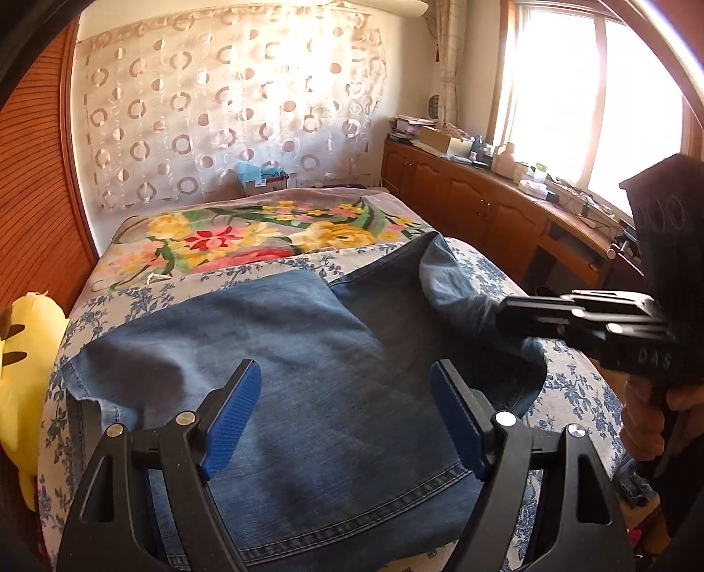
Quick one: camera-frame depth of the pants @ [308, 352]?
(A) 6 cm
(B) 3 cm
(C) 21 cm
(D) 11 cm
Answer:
(C)
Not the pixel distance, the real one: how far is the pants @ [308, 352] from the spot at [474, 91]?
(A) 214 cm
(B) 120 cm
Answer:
(A)
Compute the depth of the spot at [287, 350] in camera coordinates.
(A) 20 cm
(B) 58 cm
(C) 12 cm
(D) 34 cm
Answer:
(A)
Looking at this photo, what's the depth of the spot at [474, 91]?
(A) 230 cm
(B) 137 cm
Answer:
(B)
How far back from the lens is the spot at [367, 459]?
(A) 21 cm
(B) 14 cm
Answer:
(B)
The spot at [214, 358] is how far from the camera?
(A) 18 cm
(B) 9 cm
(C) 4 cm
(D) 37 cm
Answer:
(A)
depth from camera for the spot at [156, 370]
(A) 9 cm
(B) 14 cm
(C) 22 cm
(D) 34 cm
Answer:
(B)
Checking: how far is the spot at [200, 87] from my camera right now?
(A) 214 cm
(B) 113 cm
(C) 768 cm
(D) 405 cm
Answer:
(B)
